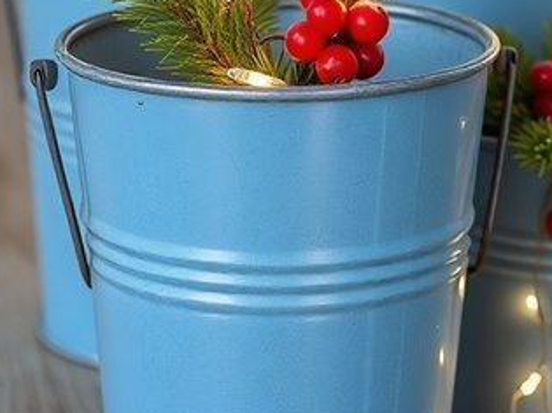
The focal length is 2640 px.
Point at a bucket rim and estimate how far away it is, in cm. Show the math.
Position in the image: (286, 91)
Edges: (65, 67), (496, 56)
Span in pixels = sqrt((496 - 65)^2 + (67 - 56)^2) = 431 px
Physical span: about 11.9 cm
Depth = focal length * physical span / span in pixels = 2640 * 11.9 / 431 = 72.9 cm
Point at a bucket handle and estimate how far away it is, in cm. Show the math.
Position in the image: (42, 86)
Edges: (37, 60), (88, 287)
Span in pixels = sqrt((88 - 37)^2 + (287 - 60)^2) = 233 px
Physical span: about 6.7 cm
Depth = focal length * physical span / span in pixels = 2640 * 6.7 / 233 = 75.9 cm
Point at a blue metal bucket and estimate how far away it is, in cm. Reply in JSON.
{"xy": [279, 296], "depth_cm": 72.4}
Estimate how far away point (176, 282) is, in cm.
72.8
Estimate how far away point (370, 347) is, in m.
0.736
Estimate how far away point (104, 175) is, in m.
0.736
